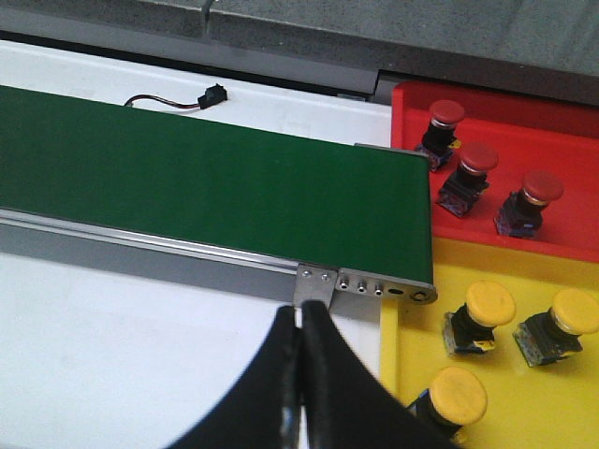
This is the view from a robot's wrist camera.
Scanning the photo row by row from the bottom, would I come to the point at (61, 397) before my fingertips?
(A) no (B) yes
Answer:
B
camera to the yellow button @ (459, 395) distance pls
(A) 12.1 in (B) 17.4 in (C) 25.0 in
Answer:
A
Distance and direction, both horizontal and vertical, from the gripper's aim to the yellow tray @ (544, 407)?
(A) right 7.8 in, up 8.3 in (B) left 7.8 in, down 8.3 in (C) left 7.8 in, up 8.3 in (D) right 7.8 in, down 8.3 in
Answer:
D
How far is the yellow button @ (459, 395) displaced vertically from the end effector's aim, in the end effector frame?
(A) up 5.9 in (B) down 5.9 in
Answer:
B
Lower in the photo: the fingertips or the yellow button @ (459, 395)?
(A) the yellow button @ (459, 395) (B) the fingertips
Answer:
A
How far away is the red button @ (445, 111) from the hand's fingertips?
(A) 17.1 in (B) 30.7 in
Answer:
A
